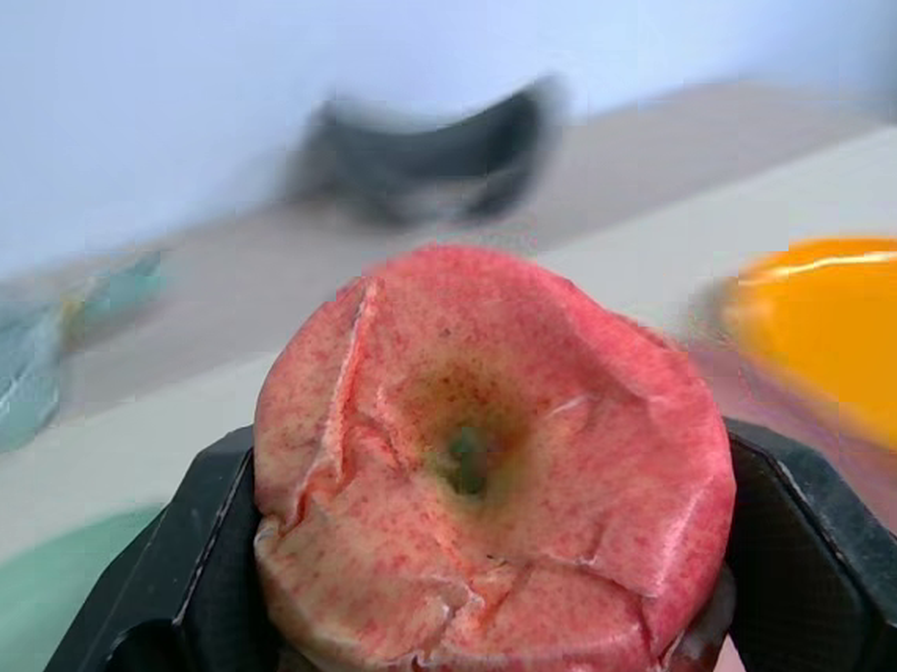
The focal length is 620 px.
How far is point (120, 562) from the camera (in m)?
0.063
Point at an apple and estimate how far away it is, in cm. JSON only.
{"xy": [494, 501], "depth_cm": 7.1}
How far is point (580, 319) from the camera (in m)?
0.077
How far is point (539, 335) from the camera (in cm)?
7.6
